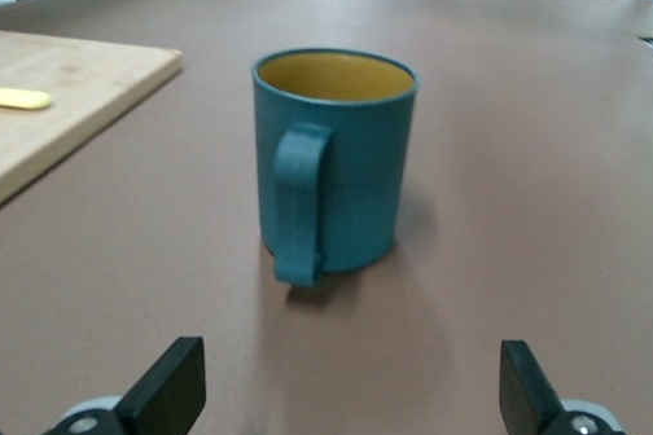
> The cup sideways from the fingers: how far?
Left 1.2 cm
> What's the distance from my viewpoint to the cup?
21.7 cm
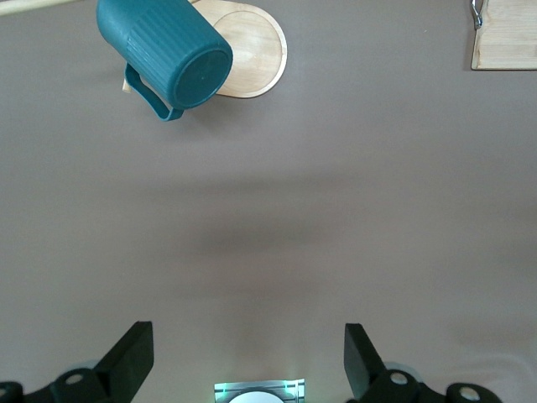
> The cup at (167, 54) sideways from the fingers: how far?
Left 7.3 cm
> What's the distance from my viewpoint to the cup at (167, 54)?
25.8 cm
